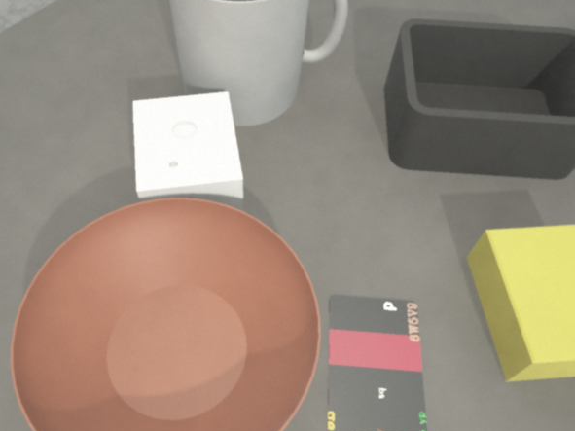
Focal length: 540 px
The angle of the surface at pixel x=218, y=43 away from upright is 1 deg.
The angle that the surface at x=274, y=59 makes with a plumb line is 1 deg.
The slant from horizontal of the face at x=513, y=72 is 90 deg.
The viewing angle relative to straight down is 33 deg.
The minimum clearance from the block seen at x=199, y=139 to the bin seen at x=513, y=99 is 4.5 in.
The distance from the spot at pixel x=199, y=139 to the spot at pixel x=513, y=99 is 10.1 in.
